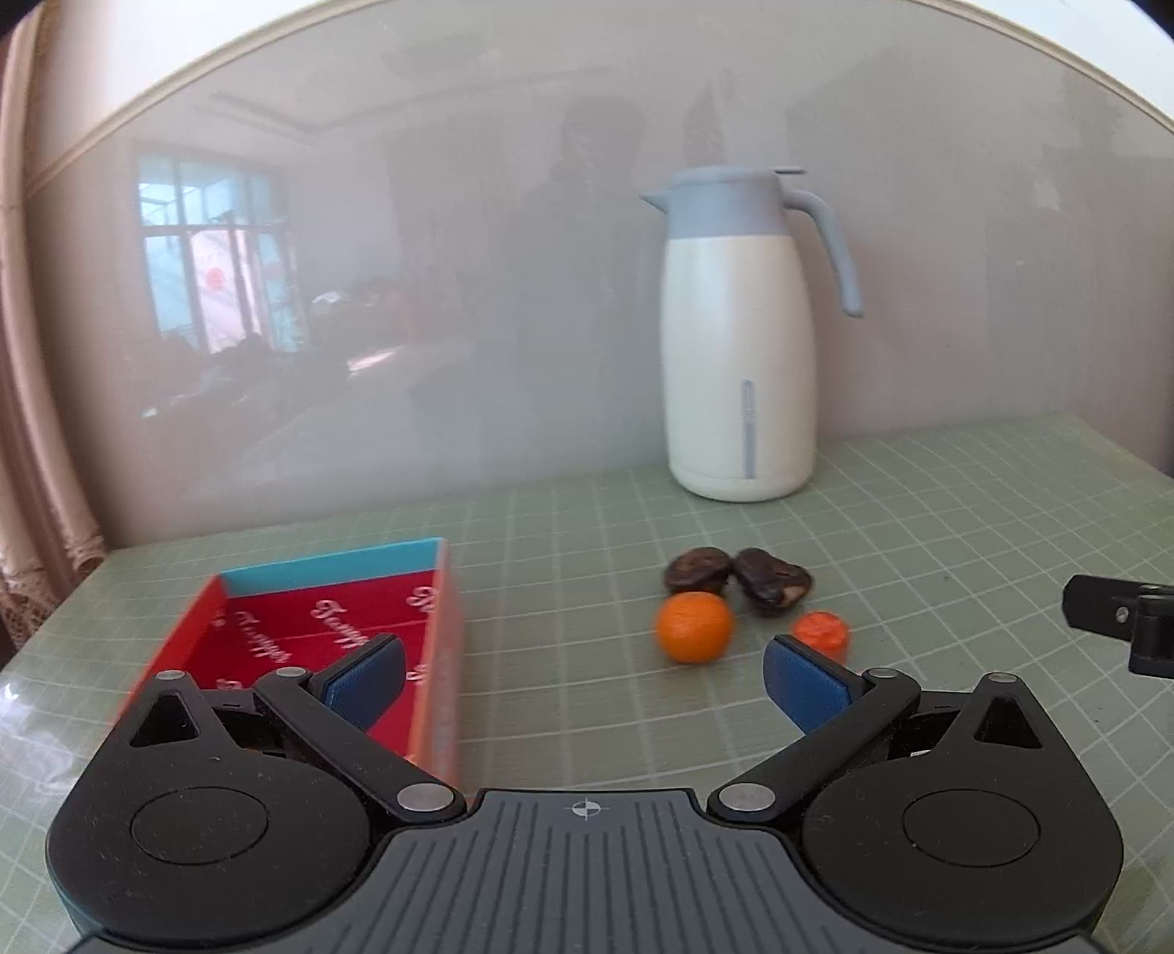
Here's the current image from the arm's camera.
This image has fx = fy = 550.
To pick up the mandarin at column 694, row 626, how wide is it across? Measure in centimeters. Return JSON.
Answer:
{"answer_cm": 4.0}
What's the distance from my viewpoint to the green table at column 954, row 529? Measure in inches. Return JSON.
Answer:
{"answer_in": 13.5}
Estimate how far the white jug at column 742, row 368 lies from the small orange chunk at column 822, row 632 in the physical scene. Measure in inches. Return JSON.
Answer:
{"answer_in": 8.2}
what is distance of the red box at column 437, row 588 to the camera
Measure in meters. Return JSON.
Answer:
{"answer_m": 0.262}
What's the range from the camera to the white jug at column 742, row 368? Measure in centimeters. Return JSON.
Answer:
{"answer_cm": 37.9}
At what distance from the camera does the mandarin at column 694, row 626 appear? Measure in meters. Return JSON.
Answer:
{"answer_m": 0.259}
